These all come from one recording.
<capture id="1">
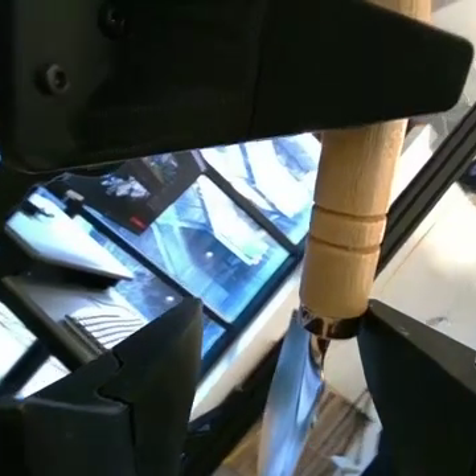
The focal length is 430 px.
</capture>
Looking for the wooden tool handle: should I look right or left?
right
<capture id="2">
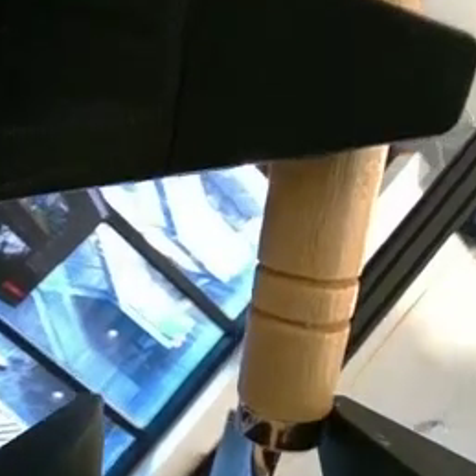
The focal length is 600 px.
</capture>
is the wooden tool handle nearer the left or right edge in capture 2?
right
